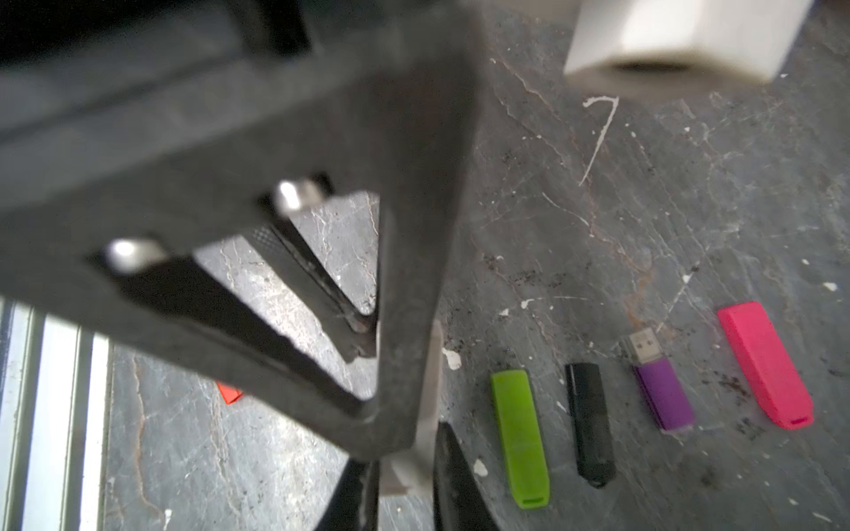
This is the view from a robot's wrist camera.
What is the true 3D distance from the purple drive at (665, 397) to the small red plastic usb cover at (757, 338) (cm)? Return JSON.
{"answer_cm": 5.8}
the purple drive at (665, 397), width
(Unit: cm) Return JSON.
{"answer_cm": 1.8}
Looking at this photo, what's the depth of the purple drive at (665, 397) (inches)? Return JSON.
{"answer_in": 6.0}
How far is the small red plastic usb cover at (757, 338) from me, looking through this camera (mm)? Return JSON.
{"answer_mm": 157}
